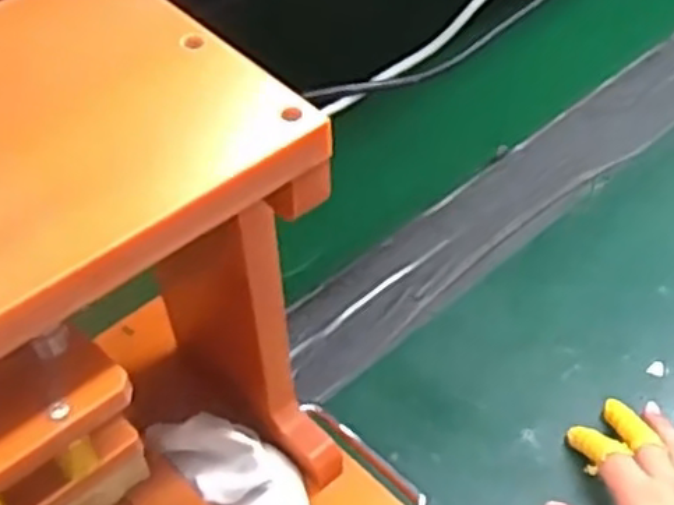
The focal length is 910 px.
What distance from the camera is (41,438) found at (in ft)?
0.922

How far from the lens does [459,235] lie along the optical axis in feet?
2.353

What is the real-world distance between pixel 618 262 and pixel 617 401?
13.6cm

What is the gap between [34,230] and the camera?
273 millimetres

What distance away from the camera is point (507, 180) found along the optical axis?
0.754 m

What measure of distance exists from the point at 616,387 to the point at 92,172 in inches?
17.92

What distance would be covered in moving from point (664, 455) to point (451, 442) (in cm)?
14.3

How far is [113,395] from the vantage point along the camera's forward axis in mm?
291

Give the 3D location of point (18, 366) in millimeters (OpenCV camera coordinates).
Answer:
(-96, 36, 297)

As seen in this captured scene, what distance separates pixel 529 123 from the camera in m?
0.866

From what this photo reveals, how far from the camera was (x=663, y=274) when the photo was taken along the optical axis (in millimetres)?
692

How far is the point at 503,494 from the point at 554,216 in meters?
0.251

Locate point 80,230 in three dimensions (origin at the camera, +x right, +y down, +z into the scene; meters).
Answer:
(-0.071, -0.005, 0.274)

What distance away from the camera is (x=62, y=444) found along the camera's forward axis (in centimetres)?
28.6

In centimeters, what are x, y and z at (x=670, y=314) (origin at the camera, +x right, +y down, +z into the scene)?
(25.6, 4.7, 66.8)

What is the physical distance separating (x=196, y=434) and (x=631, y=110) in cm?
56.3

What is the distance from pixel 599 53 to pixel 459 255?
346 mm

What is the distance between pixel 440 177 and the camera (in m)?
0.835
